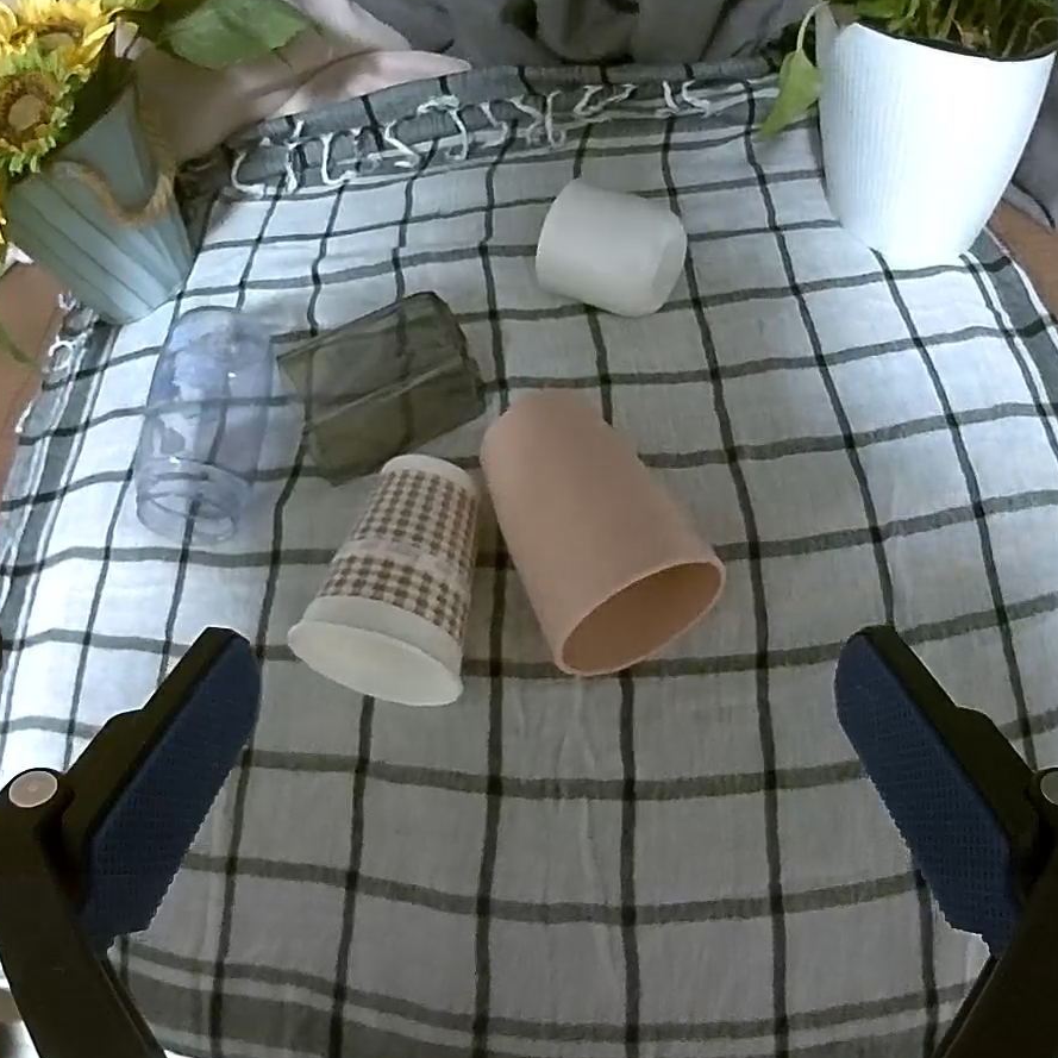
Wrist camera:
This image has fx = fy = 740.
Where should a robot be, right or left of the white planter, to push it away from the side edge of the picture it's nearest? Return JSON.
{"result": "right"}

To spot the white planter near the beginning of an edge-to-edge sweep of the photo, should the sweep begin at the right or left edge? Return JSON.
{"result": "right"}

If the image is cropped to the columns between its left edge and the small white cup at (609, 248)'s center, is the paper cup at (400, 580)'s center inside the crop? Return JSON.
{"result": "yes"}

